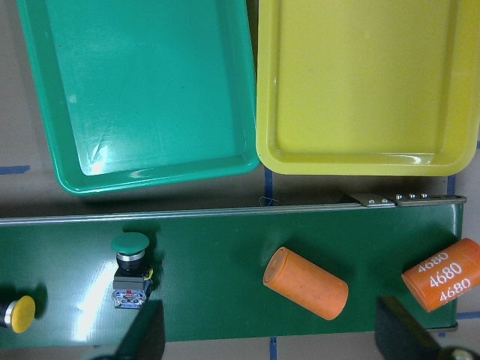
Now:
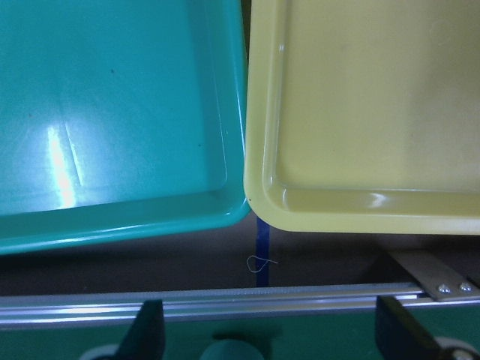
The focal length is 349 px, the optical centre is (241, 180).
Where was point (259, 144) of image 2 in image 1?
[263, 124]
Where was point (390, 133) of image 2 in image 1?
[340, 119]
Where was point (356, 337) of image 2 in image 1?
[321, 227]
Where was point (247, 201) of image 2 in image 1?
[258, 156]
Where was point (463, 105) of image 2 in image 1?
[383, 101]
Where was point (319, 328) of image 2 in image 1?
[300, 221]
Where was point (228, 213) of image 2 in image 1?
[247, 164]
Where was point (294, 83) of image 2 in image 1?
[283, 92]
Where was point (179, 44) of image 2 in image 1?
[219, 73]
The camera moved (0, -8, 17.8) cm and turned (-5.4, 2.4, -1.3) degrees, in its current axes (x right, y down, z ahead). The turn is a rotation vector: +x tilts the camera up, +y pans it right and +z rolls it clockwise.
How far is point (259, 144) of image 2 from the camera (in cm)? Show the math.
Match in image 1: (263, 124)
Lens distortion: small
Corrected for the turn = (263, 124) rotated by (5.4, -2.4, 1.3) degrees = (250, 90)
Parallax in y = 90 - 144 = -54 px
Pixels from centre = 90 - 180 = -90 px
Depth = (focal length · move down - pixels from centre · move ahead) / parallax = (349 · (-8) - (-90) · 17.8) / (-54) = (-2792 - (-1602)) / (-54) = -1190 / (-54) = 22.0 cm
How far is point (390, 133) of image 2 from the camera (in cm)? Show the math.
Match in image 1: (340, 119)
Lens distortion: small
Corrected for the turn = (340, 119) rotated by (5.4, -2.4, 1.3) degrees = (328, 87)
Parallax in x = 328 - 390 = -62 px
Pixels from centre = 328 - 241 = 87 px
Depth = (focal length · move right - pixels from centre · move ahead) / parallax = (349 · 0 - 87 · 17.8) / (-62) = (0 - 1548.6) / (-62) = -1548.6 / (-62) = 25.0 cm
